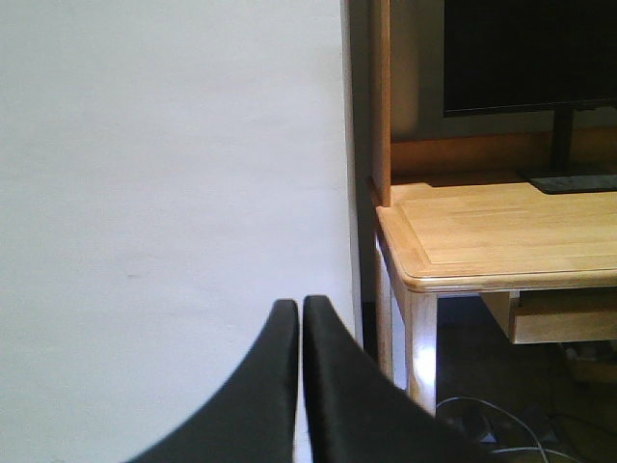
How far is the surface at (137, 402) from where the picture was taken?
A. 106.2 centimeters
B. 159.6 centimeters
A
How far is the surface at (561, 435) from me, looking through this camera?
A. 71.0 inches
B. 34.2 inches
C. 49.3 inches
C
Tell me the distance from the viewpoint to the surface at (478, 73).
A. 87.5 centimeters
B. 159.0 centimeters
A
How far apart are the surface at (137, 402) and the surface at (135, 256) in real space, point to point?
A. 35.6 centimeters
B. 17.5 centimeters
A
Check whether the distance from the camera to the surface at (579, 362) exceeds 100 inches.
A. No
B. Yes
A
